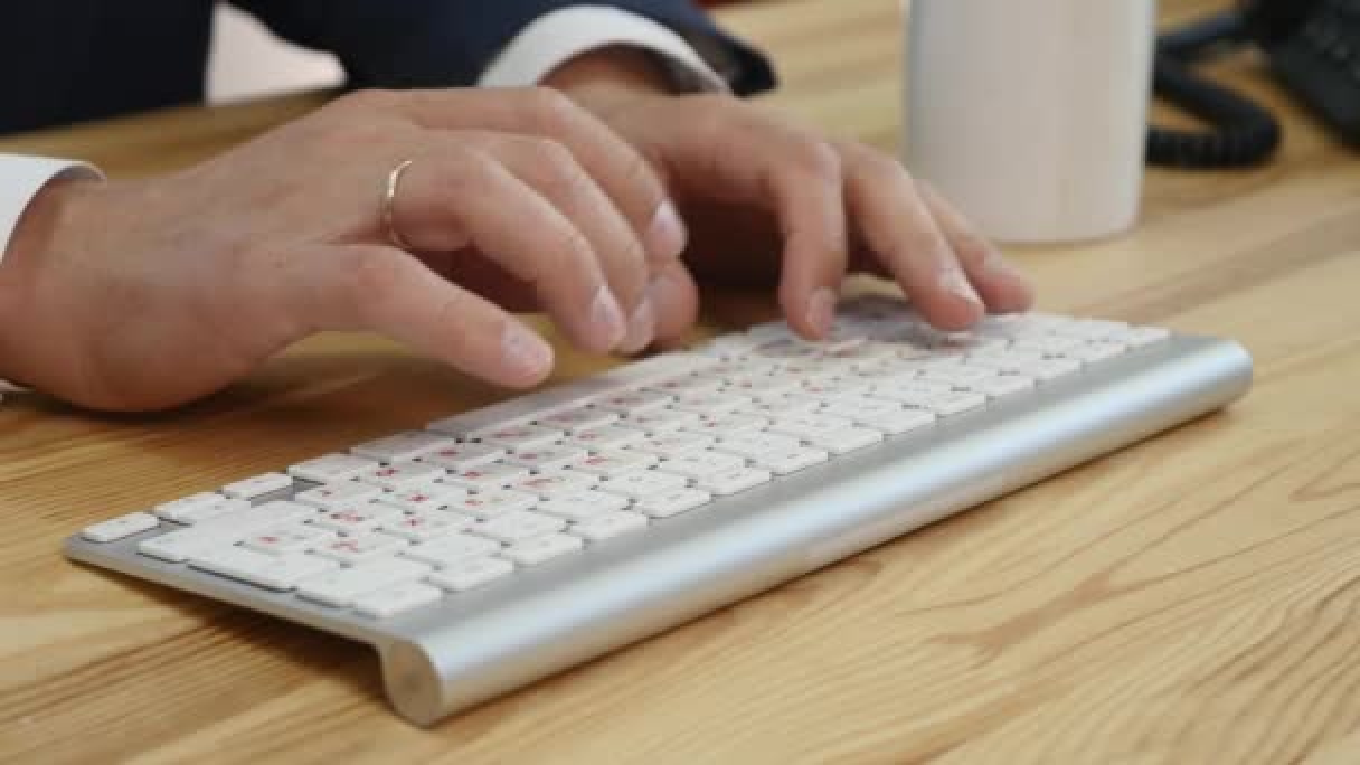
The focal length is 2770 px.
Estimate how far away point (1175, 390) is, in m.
0.634
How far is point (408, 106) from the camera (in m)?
0.674
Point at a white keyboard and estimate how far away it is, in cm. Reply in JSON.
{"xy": [658, 486], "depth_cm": 55.6}
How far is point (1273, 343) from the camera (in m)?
0.706
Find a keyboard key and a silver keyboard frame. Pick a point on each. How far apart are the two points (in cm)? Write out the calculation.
Keyboard key: at (222, 531), depth ~ 54.6 cm
Silver keyboard frame: at (737, 533), depth ~ 54.0 cm
Gap across the image ~ 10.1 cm
Depth gap = 54.6 - 54.0 = 0.6 cm
Distance = sqrt(gap across the image**2 + depth gap**2) = sqrt(10.1**2 + 0.6**2) = 10.1 cm
